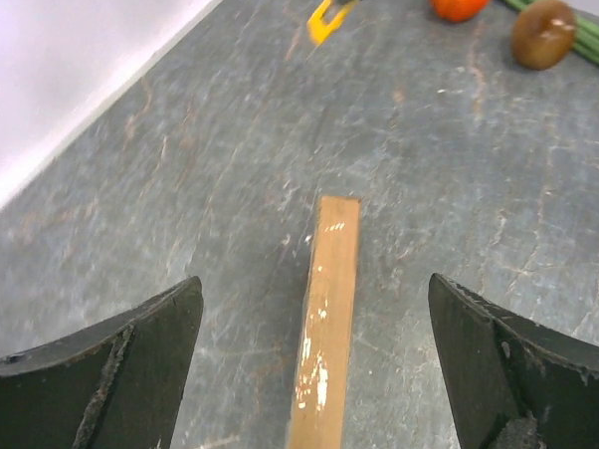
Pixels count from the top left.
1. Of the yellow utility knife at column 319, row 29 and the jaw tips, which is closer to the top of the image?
the yellow utility knife at column 319, row 29
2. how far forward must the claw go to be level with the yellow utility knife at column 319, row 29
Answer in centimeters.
28.1 centimeters
